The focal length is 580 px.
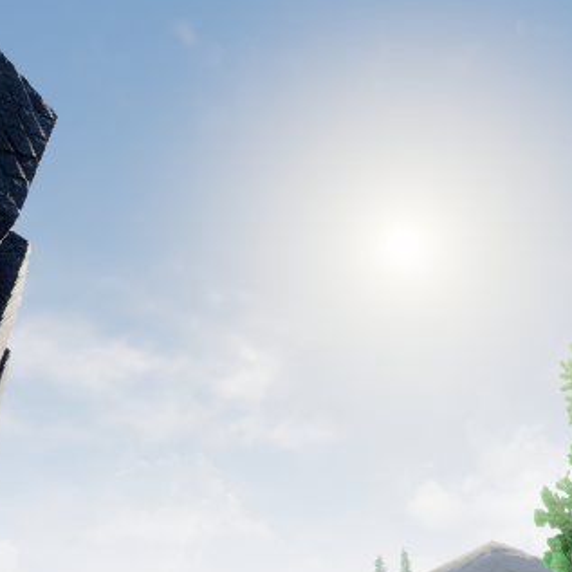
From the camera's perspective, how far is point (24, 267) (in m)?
6.45

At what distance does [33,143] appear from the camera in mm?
4661

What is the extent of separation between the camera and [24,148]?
4558mm

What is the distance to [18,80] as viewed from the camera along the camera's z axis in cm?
464

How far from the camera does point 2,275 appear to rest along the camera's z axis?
609cm

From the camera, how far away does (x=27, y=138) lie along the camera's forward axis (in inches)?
182
